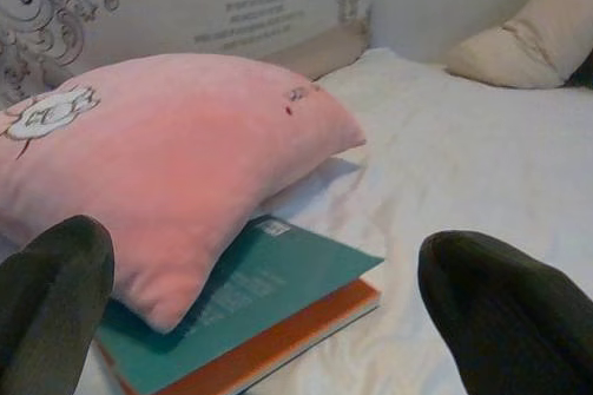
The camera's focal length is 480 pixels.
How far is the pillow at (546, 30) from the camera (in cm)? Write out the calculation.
Actual size ≈ 16.7 cm
Endpoints: (527, 4), (576, 68)
Size in the image = sqrt((576 - 527)^2 + (68 - 4)^2) = 81 px
Distance = focal length * actual size / size in the image = 480 * 16.7 / 81 = 99.0 cm
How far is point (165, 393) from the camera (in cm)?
29.5
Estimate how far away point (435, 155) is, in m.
0.66
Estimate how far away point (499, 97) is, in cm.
90.6
